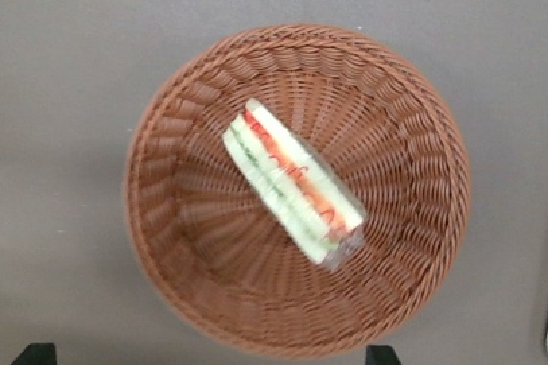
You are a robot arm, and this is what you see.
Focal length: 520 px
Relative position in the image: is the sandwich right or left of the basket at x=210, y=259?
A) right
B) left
A
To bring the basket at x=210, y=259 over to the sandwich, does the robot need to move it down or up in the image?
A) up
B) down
A
